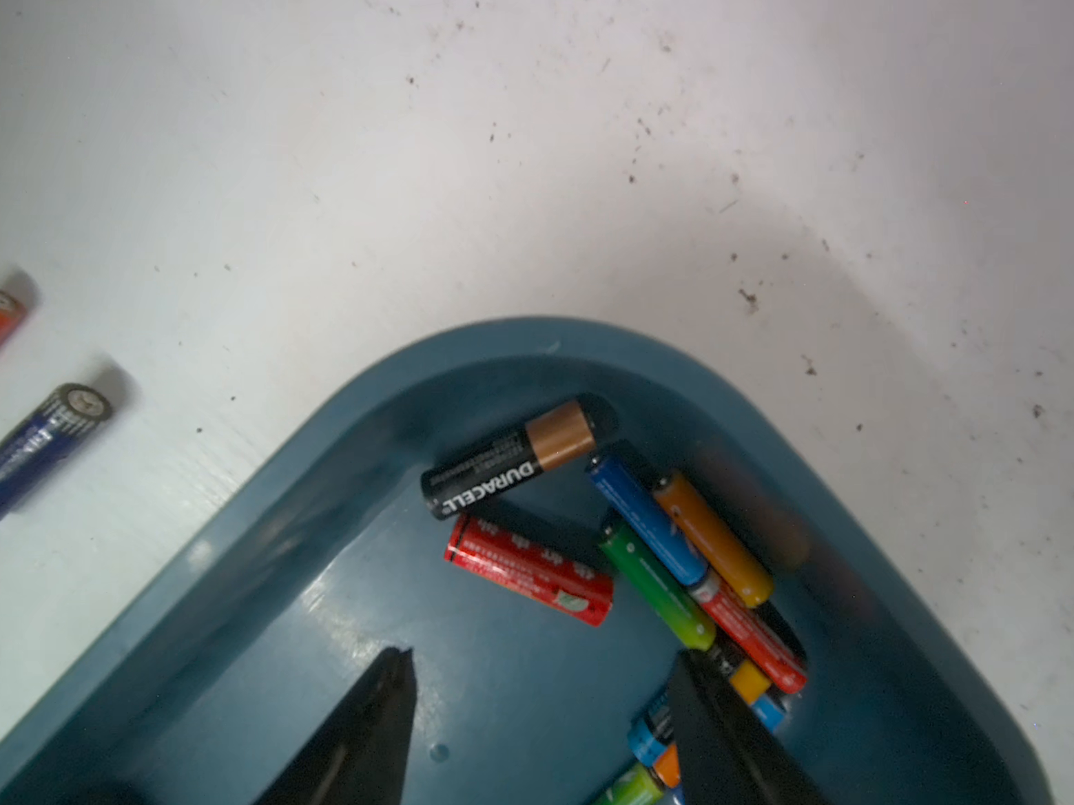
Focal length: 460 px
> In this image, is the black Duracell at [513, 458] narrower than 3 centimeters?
Yes
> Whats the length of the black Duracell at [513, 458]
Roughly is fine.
About 5 centimeters
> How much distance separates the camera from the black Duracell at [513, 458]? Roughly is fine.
About 13 centimeters
